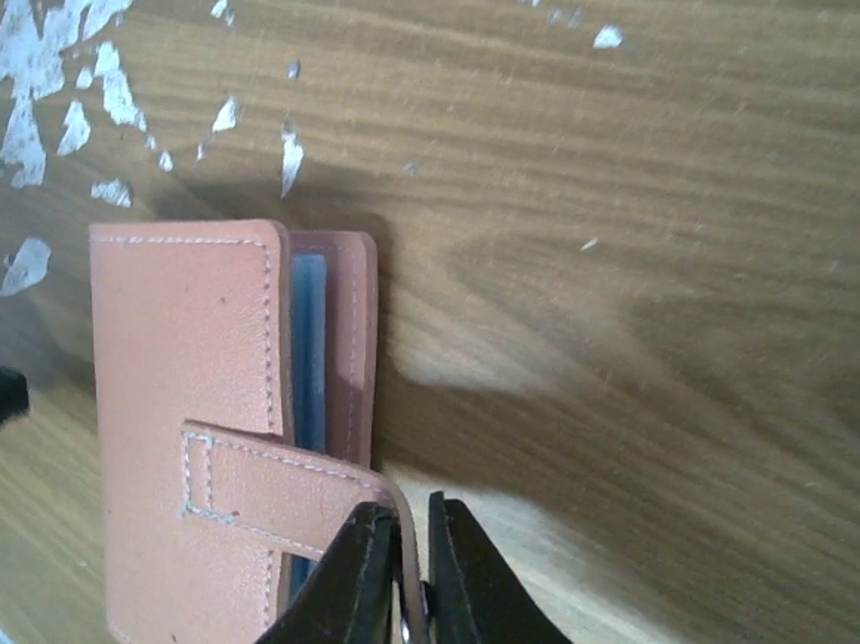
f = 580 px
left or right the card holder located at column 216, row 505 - left
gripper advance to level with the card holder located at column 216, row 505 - 2.1 centimetres
